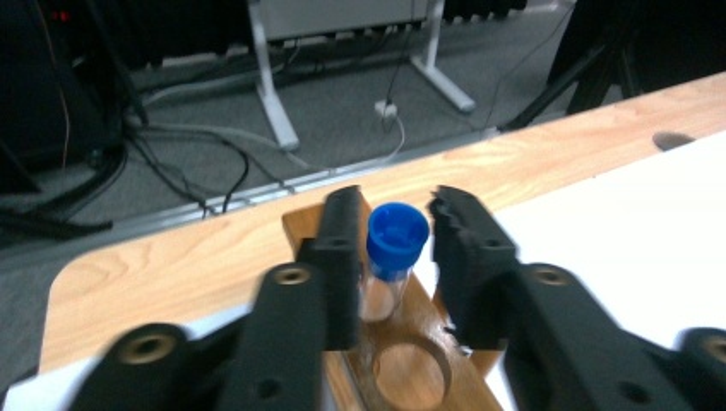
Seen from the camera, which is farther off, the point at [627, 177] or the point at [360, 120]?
the point at [360, 120]
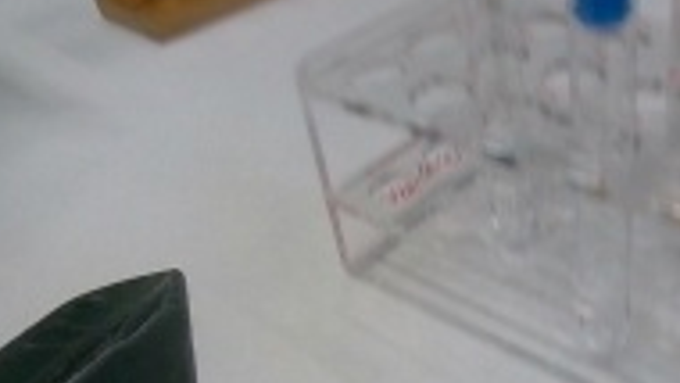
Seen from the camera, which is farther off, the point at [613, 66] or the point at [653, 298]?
the point at [653, 298]
